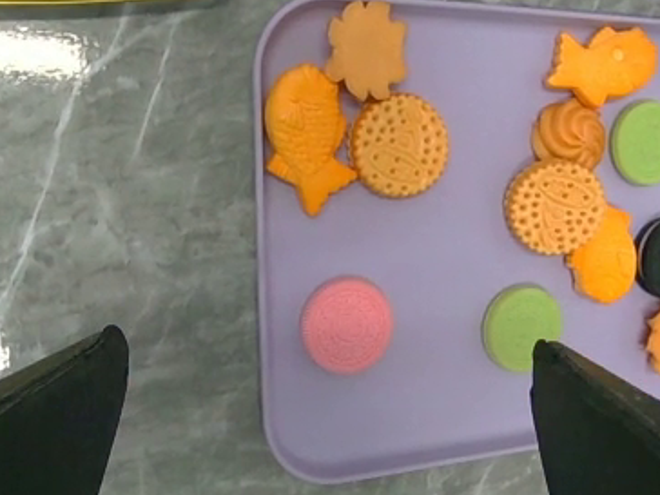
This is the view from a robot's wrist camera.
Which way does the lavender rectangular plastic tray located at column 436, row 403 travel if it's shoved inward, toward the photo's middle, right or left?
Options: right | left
left
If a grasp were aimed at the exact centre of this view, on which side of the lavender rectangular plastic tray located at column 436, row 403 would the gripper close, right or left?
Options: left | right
left
